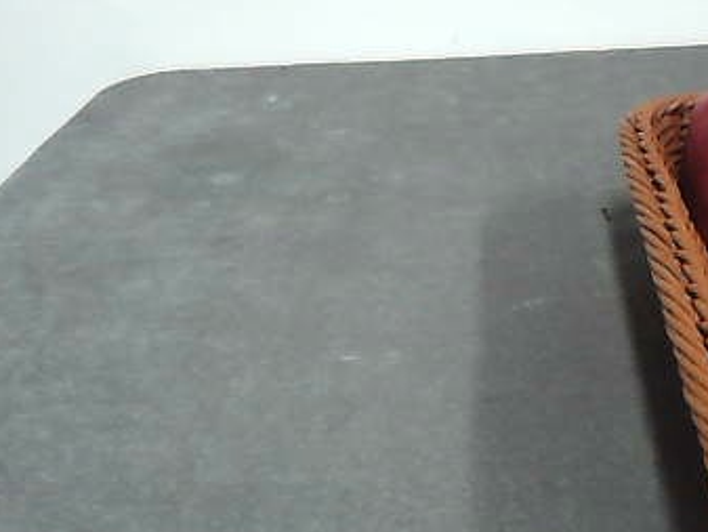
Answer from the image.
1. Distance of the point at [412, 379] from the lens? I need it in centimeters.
36.1 centimeters
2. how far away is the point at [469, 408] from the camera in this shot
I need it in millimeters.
341 millimeters
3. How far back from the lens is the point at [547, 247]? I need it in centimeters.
44.4 centimeters
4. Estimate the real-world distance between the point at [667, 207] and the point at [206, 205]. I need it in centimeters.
27.1 centimeters
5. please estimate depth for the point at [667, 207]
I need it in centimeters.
33.2 centimeters
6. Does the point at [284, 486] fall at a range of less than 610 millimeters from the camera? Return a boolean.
true
